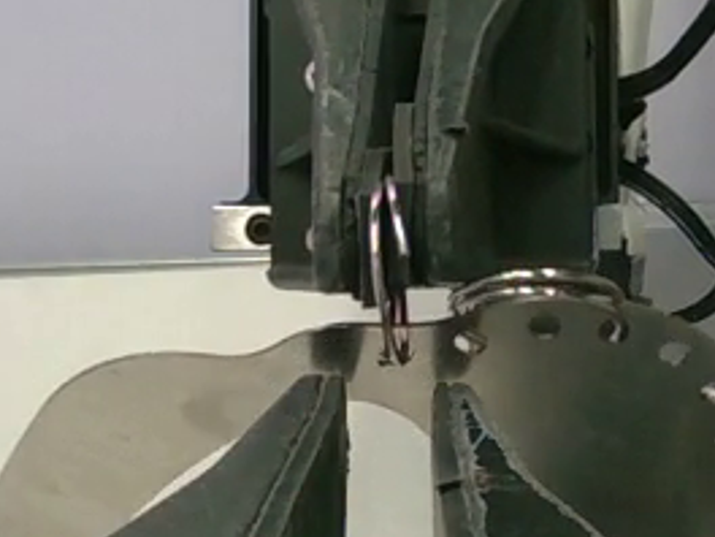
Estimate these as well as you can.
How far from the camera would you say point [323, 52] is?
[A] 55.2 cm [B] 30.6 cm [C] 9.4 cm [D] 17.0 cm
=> D
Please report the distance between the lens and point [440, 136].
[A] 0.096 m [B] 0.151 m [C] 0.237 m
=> B
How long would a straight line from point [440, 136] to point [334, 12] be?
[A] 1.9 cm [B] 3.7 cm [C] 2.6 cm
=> B
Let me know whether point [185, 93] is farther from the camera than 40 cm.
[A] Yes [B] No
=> A
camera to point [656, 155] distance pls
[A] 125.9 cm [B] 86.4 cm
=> B
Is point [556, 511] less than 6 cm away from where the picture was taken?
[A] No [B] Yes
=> A
